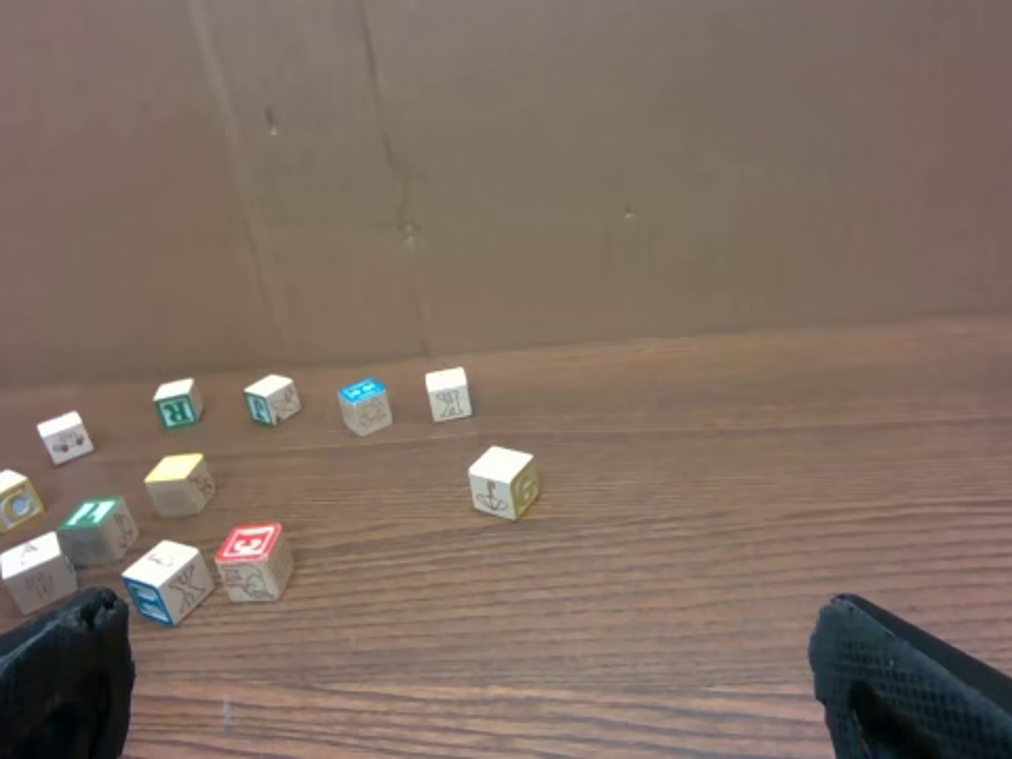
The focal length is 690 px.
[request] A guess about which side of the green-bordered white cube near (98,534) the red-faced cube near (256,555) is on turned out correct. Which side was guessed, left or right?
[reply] right
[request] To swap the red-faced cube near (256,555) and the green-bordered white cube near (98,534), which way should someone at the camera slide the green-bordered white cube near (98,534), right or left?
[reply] right
